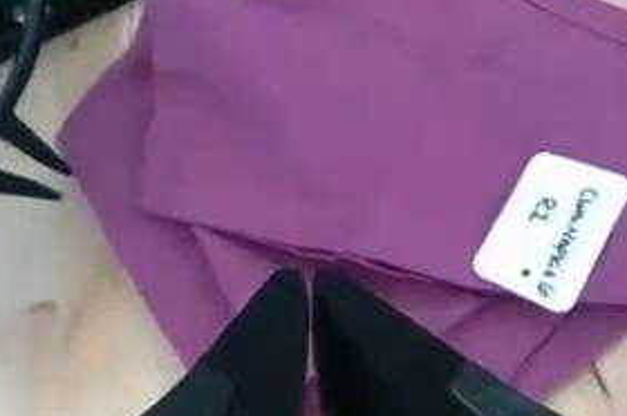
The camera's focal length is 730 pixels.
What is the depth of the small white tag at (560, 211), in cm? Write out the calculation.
Real size ≈ 5.2 cm
Edges: (518, 294), (584, 164)
Size in pixels = √((584 − 518)² + (294 − 164)²) = 146 px
Distance = focal length × real size / size in pixels = 730 × 5.2 / 146 = 26.0 cm
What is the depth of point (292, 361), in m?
0.073
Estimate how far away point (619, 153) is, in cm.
25.4
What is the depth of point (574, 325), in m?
0.245
